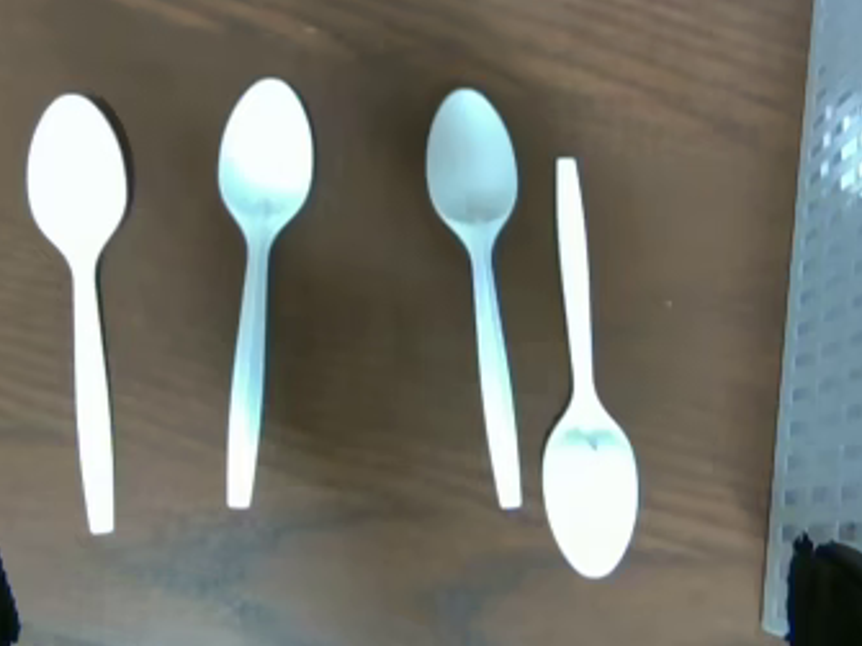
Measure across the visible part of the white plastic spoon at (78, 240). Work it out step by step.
Physical size ~ 13.9 cm
Opposite edges: (78, 96), (78, 446)
Apparent size = 446 - 96 = 350 px
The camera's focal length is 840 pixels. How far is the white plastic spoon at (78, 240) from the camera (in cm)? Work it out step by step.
Distance from the camera = focal length * physical size / apparent size = 840 * 13.9 / 350 = 33.4 cm
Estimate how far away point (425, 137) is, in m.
0.355
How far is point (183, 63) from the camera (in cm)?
35.4
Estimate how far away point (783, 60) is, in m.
0.384
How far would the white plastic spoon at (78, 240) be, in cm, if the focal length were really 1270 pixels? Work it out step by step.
Distance from the camera = focal length * physical size / apparent size = 1270 * 13.9 / 350 = 50.4 cm
